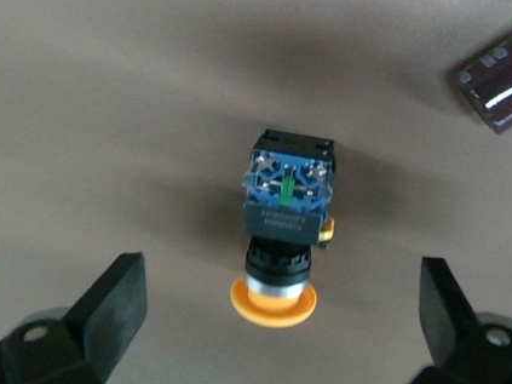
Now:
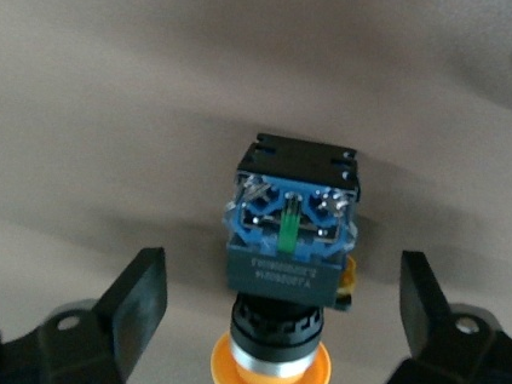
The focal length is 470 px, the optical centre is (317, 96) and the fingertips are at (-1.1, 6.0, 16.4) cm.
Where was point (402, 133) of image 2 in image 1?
[365, 126]
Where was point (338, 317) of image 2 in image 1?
[321, 254]
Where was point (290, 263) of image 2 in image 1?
[287, 213]
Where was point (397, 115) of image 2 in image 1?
[361, 114]
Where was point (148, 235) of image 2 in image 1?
[172, 193]
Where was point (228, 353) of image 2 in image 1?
[242, 282]
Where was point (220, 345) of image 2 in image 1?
[237, 282]
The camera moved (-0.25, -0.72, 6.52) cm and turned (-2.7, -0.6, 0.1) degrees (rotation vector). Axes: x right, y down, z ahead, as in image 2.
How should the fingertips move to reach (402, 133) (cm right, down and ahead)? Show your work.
Match in image 1: (365, 126)
Lens distortion: small
Without the rotation = (365, 126) rotated by (2.7, 0.6, -0.1) degrees = (370, 104)
Disparity in x = 370 - 402 = -32 px
Pixels from centre = 370 - 317 = 53 px
Depth = (focal length · move right - pixels from centre · move ahead) / disparity = (470 · (-0.25) - 53 · 6.52) / (-32) = (-117.5 - 345.56) / (-32) = -463.06 / (-32) = 14.5 cm
Right of the camera = (x - centre x) · depth / focal length = (402 - 317) · 14.5 / 470 = 2.6 cm
Down from the camera = (y - centre y) · depth / focal length = (133 - 96) · 14.5 / 470 = 1.1 cm
Offset = (right, down, depth) - fingertips = (2.6, 1.1, 14.5) - (-1.1, 6.0, 16.4) = (3.7, -4.9, -1.9) cm
Would closing now pinch that exact spot? no
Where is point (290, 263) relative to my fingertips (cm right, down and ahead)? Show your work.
Match in image 1: (287, 213)
Lens distortion: small
Without the rotation = (287, 213) rotated by (2.7, 0.6, -0.1) degrees = (292, 190)
Disparity in y = 190 - 263 = -73 px
Pixels from centre = 190 - 96 = 94 px
Depth = (focal length · move down - pixels from centre · move ahead) / disparity = (470 · (-0.72) - 94 · 6.52) / (-73) = (-338.4 - 612.88) / (-73) = -951.28 / (-73) = 13.0 cm
Right of the camera = (x - centre x) · depth / focal length = (290 - 317) · 13.0 / 470 = -0.7 cm
Down from the camera = (y - centre y) · depth / focal length = (263 - 96) · 13.0 / 470 = 4.6 cm
Offset = (right, down, depth) - fingertips = (-0.7, 4.6, 13.0) - (-1.1, 6.0, 16.4) = (0.4, -1.4, -3.4) cm
Would closing now pinch that exact spot? maybe
